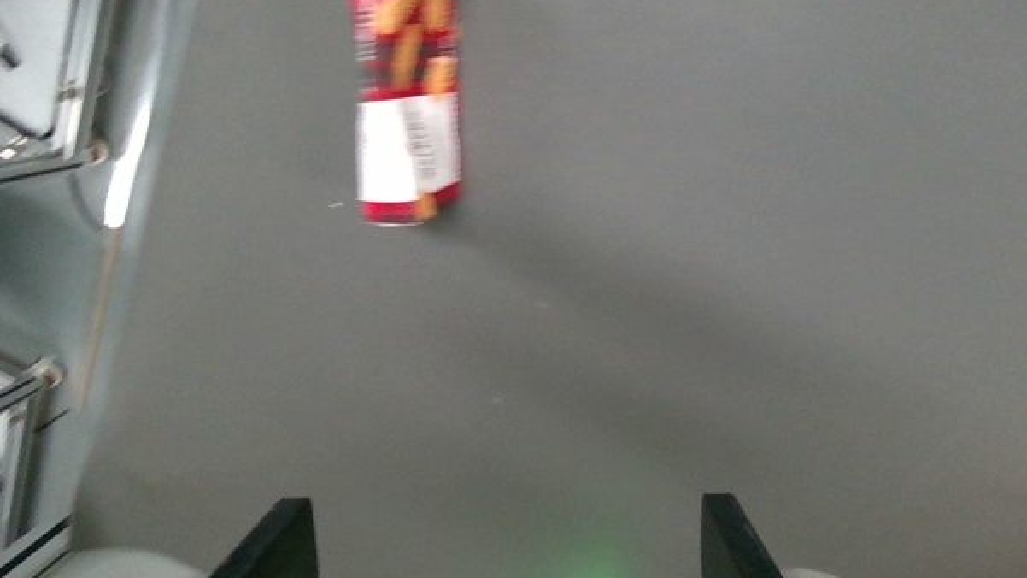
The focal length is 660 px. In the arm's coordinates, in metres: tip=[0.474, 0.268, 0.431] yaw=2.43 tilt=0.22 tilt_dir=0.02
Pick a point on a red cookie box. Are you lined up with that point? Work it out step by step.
Red cookie box: at (404, 65)
Spot straight below the gripper: (616, 197)
Gap right in the picture: about -0.153 m
Gap up in the picture: about 0.108 m
Picture right, in the arm's axes = (cos(yaw), sin(yaw)) = (cos(2.43), sin(2.43)) = (-0.757, 0.653)
Picture up, in the arm's axes = (-sin(yaw), cos(yaw)) = (-0.653, -0.757)
Move = gap right * picture right + gap up * picture up = -0.153 * (-0.757, 0.653) + 0.108 * (-0.653, -0.757) = (0.045, -0.182) m
Goal = tip + move = (0.474, 0.268) + (0.045, -0.182) = (0.519, 0.086) m
Distance to move = sqrt(0.045^2 + (-0.182)^2) = 0.187 m
Lined up (within 0.02 m)? 0.187 >= 0.02, so no
